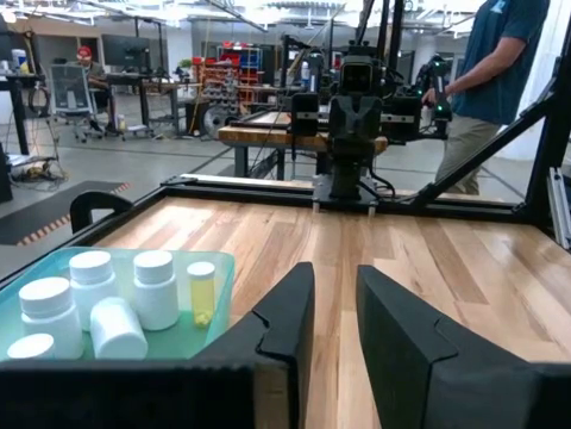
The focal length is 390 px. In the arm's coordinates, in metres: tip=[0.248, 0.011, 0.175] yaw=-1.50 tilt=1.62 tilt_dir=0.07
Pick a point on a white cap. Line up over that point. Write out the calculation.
White cap: at (91, 267)
Spot straight below the gripper: below the picture
Gap right in the picture ≈ -0.204 m
Gap up in the picture ≈ 0.227 m
Picture right, in the arm's axes = (cos(yaw), sin(yaw)) = (cos(-1.50), sin(-1.50)) = (0.071, -0.997)
Picture up, in the arm's axes = (-sin(yaw), cos(yaw)) = (0.997, 0.071)
Move = gap right × picture right + gap up × picture up = -0.204 × (0.071, -0.997) + 0.227 × (0.997, 0.071) = (0.212, 0.220) m
Goal = tip + move = (0.248, 0.011) + (0.212, 0.220) = (0.460, 0.231) m
Length of the move = √(0.212² + 0.220²) = 0.306 m
Lined up before the move (within 0.02 m)? 0.306 ≥ 0.02, so no
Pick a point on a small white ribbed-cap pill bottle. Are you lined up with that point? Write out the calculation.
Small white ribbed-cap pill bottle: at (119, 343)
Spot straight below the gripper: below the picture
Gap right in the picture ≈ -0.157 m
Gap up in the picture ≈ 0.173 m
Picture right, in the arm's axes = (cos(yaw), sin(yaw)) = (cos(-1.50), sin(-1.50)) = (0.071, -0.997)
Picture up, in the arm's axes = (-sin(yaw), cos(yaw)) = (0.997, 0.071)
Move = gap right × picture right + gap up × picture up = -0.157 × (0.071, -0.997) + 0.173 × (0.997, 0.071) = (0.161, 0.169) m
Goal = tip + move = (0.248, 0.011) + (0.161, 0.169) = (0.409, 0.180) m
Length of the move = √(0.161² + 0.169²) = 0.233 m
Lined up (within 0.02 m)? 0.233 ≥ 0.02, so no
